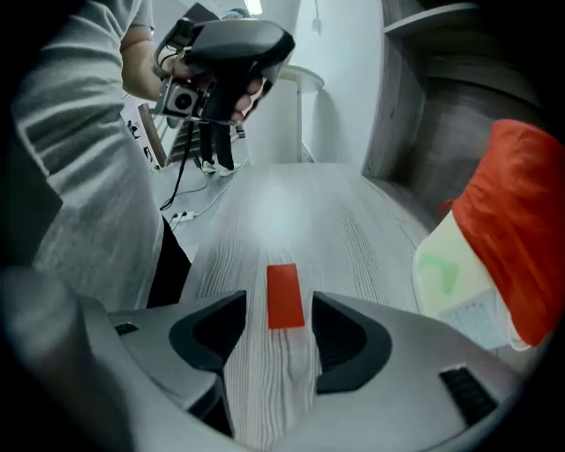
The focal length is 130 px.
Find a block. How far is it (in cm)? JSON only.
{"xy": [284, 291], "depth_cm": 11.6}
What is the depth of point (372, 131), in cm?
21.8
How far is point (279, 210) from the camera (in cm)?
21.6
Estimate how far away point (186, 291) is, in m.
0.126
